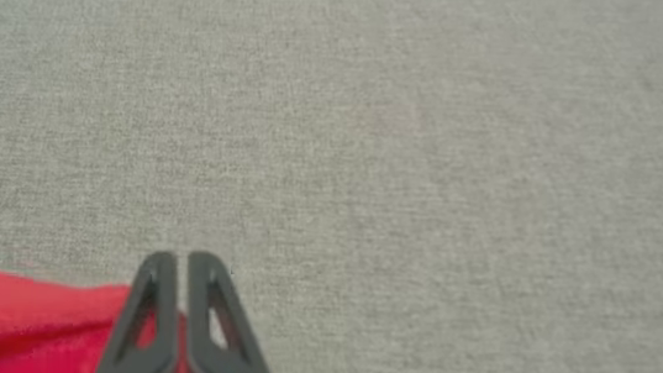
Please compare pixel (88, 203) and pixel (454, 194) and say which is nearer to the camera. Answer in a sentence. -> Of pixel (88, 203) and pixel (454, 194), the shallower in depth is pixel (88, 203).
Give the depth of pixel (115, 72) relative to the camera. Round it. Answer in a sentence. -> The z-distance from the camera to pixel (115, 72) is 9 inches.
What's the camera depth reading for pixel (190, 82)? Round it. Answer in a sentence. -> Pixel (190, 82) sits 9 inches from the camera.
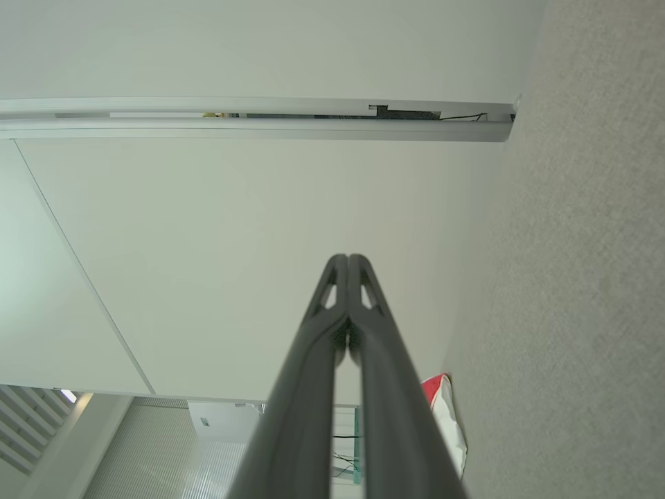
Please compare pixel (95, 184) and pixel (555, 199) and say which is nearer to the camera. Answer in a sentence. -> Of pixel (95, 184) and pixel (555, 199), the shallower in depth is pixel (555, 199).
Give the depth of pixel (332, 100) relative to the camera. Round it. Answer in a sentence. -> The z-distance from the camera to pixel (332, 100) is 25 inches.
What's the camera depth reading for pixel (526, 235)? Round it. Answer in a sentence. -> Pixel (526, 235) sits 11 inches from the camera.
